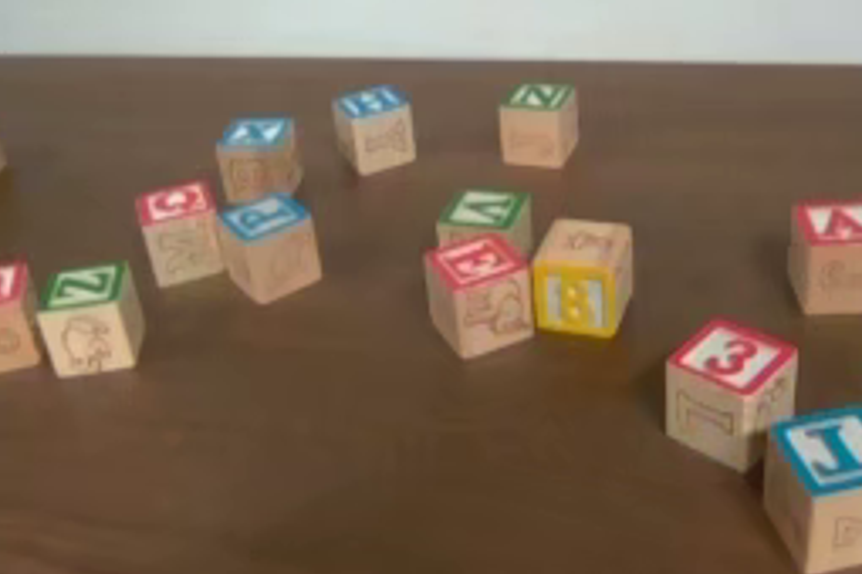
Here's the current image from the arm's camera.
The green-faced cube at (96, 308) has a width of 3.5 cm.
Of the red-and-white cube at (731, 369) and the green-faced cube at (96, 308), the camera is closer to the red-and-white cube.
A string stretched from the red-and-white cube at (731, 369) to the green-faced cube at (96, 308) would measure 22.8 cm.
